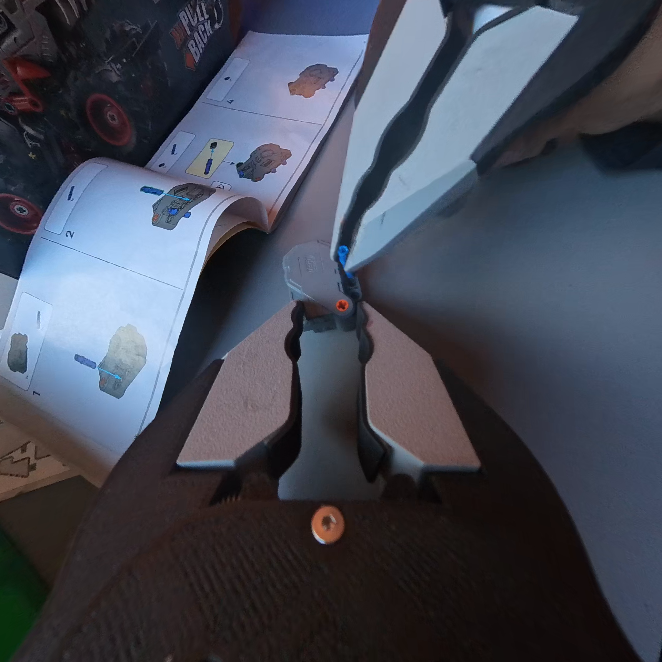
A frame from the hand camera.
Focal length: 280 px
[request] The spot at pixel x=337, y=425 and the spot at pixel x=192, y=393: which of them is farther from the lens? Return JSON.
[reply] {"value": "spot at pixel x=337, y=425"}
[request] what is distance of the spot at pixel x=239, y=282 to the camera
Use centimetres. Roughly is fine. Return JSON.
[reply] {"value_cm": 18}
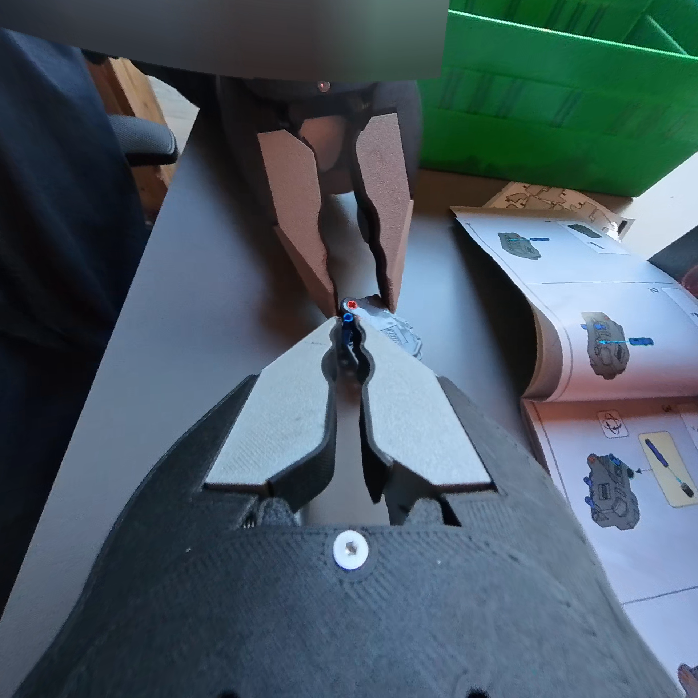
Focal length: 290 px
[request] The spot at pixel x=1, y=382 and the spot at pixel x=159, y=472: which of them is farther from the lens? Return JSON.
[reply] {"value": "spot at pixel x=1, y=382"}
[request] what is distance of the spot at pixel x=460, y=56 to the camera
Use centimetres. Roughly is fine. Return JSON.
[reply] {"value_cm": 20}
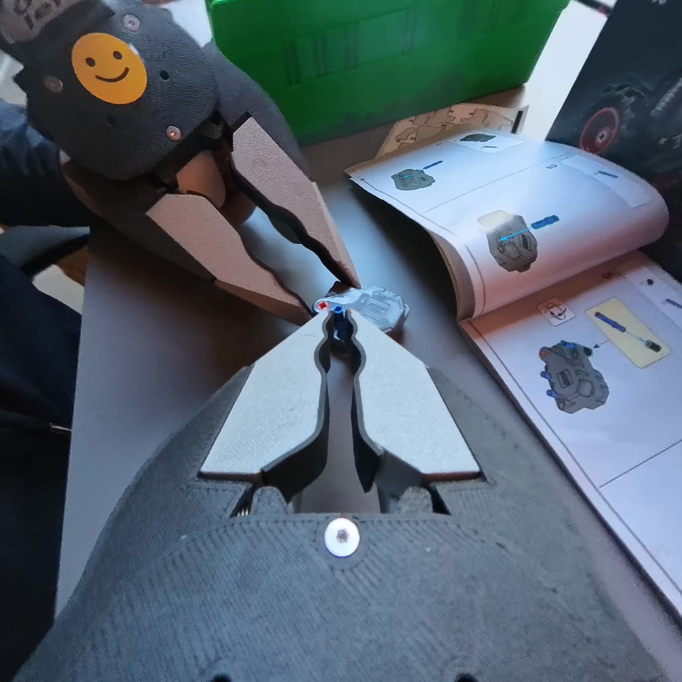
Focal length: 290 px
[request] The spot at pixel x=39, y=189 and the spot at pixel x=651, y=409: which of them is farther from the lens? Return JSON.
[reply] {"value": "spot at pixel x=39, y=189"}
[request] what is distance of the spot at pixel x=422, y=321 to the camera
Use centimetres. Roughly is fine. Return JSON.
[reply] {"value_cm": 18}
